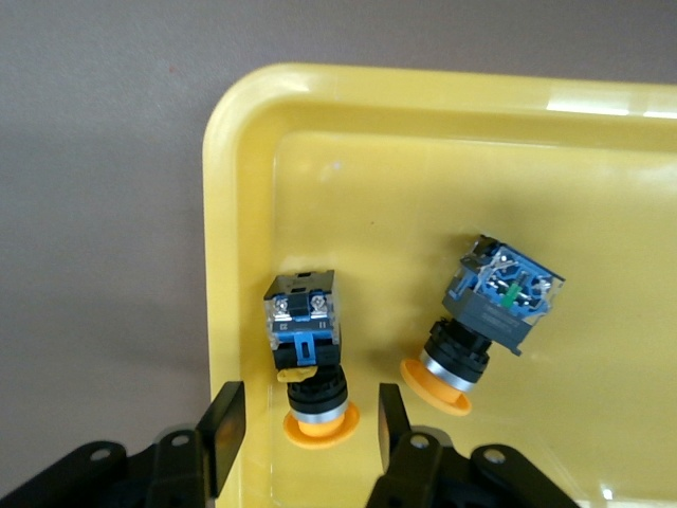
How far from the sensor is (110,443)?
0.113 metres

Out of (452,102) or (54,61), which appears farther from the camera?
(54,61)

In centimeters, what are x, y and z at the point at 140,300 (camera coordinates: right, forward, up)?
(-10.5, 21.2, -2.3)

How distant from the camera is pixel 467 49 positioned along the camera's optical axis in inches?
7.11

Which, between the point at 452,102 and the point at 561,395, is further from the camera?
the point at 561,395

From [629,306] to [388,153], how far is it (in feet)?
0.486

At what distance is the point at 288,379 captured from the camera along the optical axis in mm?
178

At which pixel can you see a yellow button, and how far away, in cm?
(307,350), 18.2 cm

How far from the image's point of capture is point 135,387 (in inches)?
8.85

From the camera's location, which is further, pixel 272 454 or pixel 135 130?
pixel 272 454

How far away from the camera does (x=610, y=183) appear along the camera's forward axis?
0.194 m

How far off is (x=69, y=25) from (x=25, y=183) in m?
0.076

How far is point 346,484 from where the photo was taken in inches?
9.41

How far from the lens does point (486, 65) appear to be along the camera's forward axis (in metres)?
0.182

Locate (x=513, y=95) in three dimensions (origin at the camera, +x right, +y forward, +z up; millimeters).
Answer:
(69, 162, 64)

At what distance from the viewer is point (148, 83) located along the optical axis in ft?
0.607

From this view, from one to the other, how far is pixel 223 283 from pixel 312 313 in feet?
0.138

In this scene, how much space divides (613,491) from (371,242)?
20.8 cm
